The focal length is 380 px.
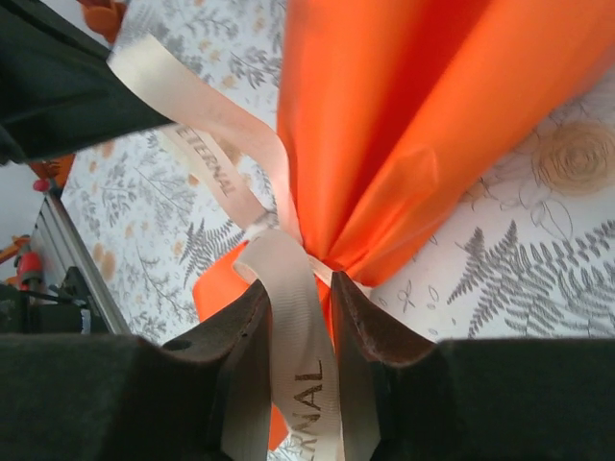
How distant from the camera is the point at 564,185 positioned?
0.20 metres

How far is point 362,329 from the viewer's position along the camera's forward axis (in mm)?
86

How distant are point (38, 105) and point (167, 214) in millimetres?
261

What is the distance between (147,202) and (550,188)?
42.4cm

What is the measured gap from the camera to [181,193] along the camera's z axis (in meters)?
0.42

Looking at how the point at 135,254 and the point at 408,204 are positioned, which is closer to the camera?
the point at 408,204

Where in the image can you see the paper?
(404, 126)

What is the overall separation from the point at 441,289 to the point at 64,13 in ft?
2.26

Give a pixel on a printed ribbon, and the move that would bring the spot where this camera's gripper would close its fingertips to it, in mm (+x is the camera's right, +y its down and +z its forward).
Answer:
(299,336), offset (-2, 18, -20)

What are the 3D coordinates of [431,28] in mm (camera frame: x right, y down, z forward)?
(62, -102, 190)

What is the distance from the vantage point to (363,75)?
190mm

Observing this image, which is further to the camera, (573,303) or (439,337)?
(439,337)

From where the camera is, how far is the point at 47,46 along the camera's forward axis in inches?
6.57

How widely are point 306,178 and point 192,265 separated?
0.22 meters

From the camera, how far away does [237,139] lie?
0.20 metres

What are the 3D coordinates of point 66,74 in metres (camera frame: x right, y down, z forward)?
(-0.113, -0.072, 0.175)

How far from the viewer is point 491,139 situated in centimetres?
16.7

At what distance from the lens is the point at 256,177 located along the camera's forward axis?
0.35 meters
